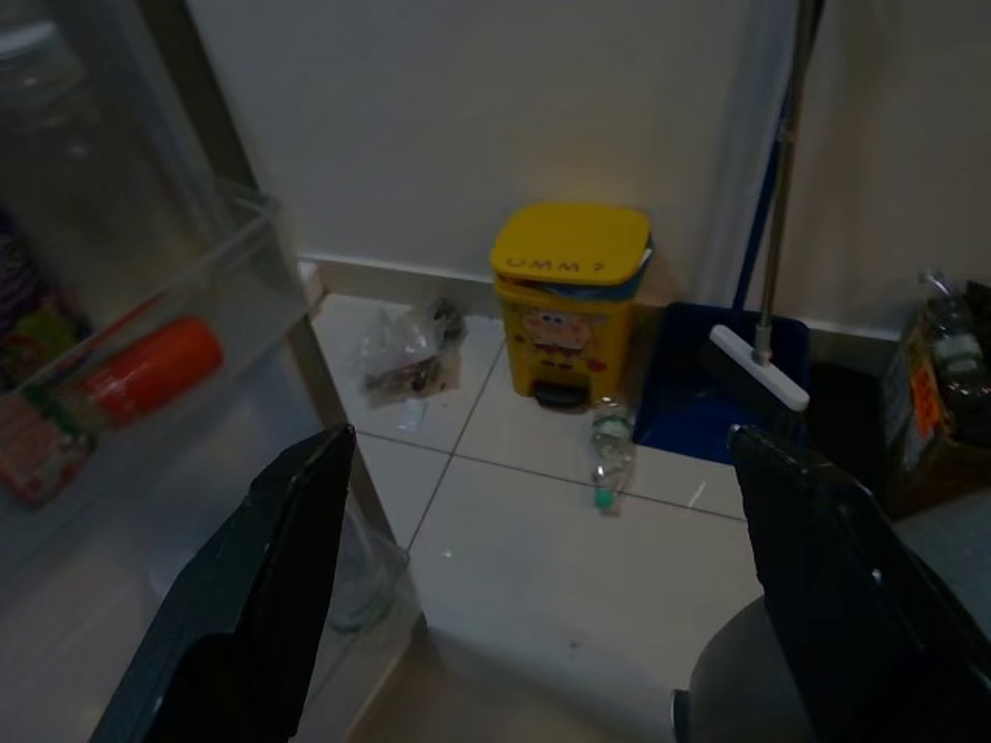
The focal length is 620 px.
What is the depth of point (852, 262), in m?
0.960
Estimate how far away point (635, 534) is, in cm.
92.8
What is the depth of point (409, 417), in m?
1.102
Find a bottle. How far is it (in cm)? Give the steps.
Position in the image: (613, 449)
Edge pixels: (613, 398), (613, 513)
Apparent size = 513 - 398 = 115 px
True size: about 19.9 cm
Distance = focal length * true size / apparent size = 620 * 19.9 / 115 = 107.3 cm
